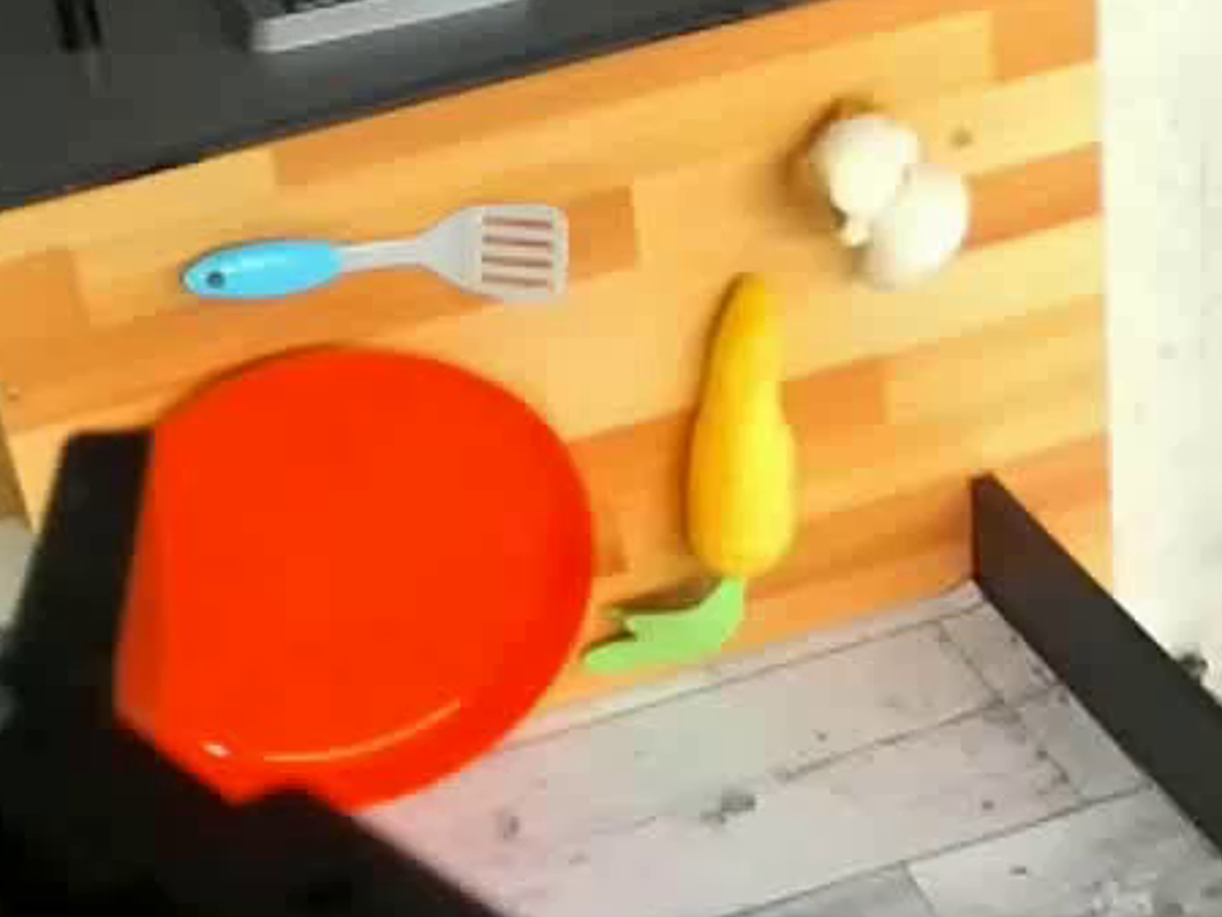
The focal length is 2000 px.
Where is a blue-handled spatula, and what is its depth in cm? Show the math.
Pixel: (376, 259)
Opposite edges: (213, 253), (570, 253)
Apparent size = 570 − 213 = 357 px
Real size ≈ 12.7 cm
Depth = focal length × real size / apparent size = 2000 × 12.7 / 357 = 71.1 cm
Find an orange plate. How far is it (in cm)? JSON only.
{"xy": [376, 572], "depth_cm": 71.8}
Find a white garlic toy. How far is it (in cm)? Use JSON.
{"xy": [894, 194], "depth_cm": 70.8}
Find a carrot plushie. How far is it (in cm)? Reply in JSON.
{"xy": [747, 450], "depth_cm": 73.0}
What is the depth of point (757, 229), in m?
0.715
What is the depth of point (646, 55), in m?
0.681
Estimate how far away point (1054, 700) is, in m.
0.755
